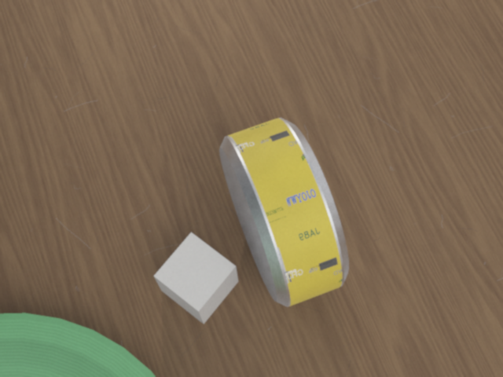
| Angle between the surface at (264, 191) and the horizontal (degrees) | 6 degrees |
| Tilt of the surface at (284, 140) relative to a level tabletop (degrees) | 24 degrees |
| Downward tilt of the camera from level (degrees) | 68 degrees |
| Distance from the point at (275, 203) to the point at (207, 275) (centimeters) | 6.6 centimetres |
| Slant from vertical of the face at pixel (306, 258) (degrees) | 41 degrees |
